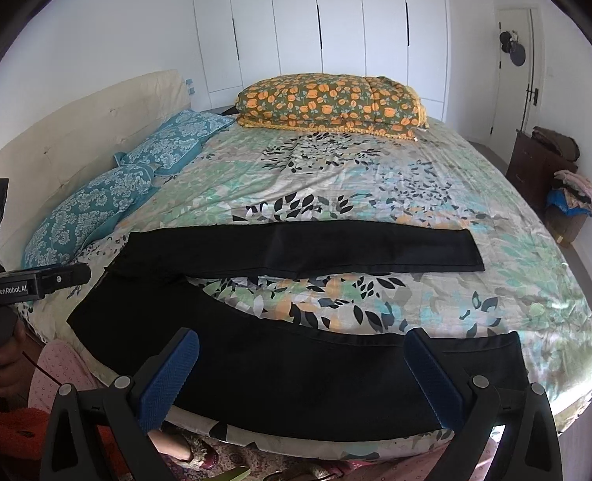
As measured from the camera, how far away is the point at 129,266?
493 mm

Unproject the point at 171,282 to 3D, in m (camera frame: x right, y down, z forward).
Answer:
(-0.263, 0.083, 0.454)

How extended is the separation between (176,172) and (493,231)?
46.75 inches

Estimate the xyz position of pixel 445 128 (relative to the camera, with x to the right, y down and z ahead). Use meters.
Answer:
(0.903, -0.708, 1.155)

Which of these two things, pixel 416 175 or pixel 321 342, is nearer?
pixel 321 342

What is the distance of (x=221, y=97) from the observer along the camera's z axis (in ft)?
6.956

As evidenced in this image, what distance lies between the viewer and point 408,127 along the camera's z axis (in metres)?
0.957

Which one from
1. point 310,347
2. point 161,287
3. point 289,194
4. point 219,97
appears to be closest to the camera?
point 310,347

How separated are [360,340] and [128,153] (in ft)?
4.469

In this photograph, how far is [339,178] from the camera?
2.378 ft

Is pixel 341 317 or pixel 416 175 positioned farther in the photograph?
pixel 416 175

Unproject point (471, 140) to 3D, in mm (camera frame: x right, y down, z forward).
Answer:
(2228, -1353, 2298)

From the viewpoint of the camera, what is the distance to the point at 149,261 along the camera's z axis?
49.8cm

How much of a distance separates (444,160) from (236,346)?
96.2 centimetres

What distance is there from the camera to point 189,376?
0.974 feet

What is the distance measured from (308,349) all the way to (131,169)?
3.314 ft

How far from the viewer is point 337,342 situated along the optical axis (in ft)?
1.085

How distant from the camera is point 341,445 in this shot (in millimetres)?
219

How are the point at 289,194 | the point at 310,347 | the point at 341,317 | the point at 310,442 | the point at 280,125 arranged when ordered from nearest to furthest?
the point at 310,442
the point at 310,347
the point at 341,317
the point at 289,194
the point at 280,125

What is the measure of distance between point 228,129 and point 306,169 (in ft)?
2.743

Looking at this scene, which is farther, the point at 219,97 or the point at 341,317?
the point at 219,97

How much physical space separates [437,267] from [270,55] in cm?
233.1

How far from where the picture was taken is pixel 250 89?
105.1 cm
